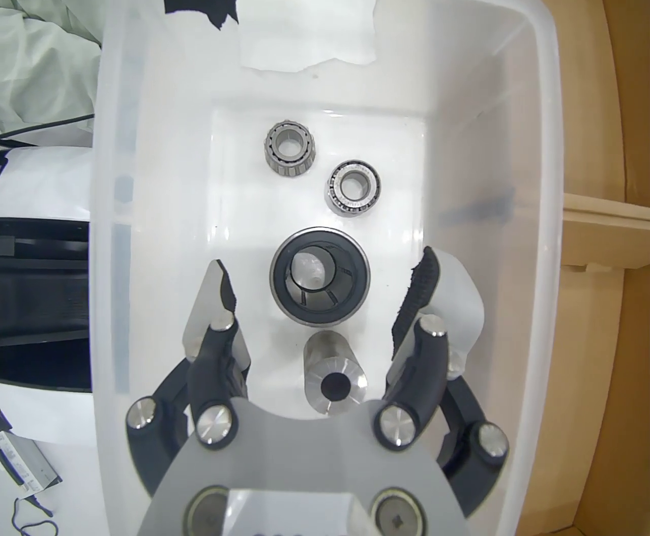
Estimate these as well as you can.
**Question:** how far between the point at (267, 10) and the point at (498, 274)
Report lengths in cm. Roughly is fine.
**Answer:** 25 centimetres

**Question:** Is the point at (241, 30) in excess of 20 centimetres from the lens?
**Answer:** no

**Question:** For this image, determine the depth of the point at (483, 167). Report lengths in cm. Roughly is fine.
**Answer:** 13 centimetres

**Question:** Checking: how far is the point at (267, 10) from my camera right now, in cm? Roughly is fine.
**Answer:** 17 centimetres

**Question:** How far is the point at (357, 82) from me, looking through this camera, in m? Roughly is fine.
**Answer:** 0.15 metres

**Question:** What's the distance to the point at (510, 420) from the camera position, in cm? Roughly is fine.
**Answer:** 12 centimetres

